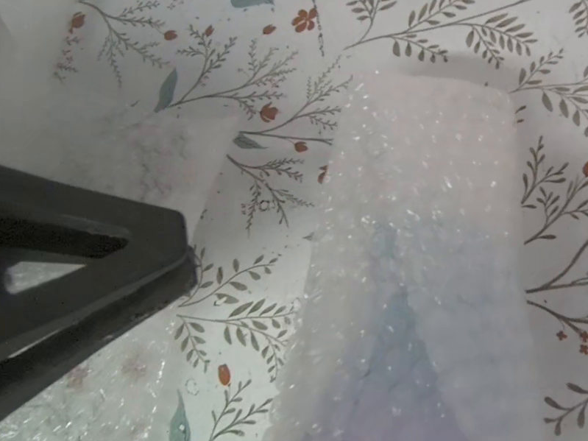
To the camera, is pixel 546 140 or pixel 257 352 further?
pixel 257 352

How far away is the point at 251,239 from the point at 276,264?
0.021 meters

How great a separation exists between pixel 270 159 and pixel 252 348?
96 millimetres

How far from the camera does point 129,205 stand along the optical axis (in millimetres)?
178

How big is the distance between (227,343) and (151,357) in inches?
1.65

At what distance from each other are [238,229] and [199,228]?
0.023 m

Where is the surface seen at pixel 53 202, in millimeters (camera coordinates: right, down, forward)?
(-67, -5, 173)

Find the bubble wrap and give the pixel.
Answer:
(405,252)

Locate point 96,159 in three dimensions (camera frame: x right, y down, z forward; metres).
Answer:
(-0.111, -0.035, 0.345)

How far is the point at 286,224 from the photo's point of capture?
275mm

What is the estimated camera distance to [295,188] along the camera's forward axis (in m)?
0.279

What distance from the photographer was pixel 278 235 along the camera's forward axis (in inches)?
10.84

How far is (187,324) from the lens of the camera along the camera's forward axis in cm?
28.3

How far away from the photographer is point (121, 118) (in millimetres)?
348

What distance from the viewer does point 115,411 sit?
286 millimetres

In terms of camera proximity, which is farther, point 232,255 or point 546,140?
point 232,255

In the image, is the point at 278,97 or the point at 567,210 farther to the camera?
the point at 278,97

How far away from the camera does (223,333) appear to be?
272mm
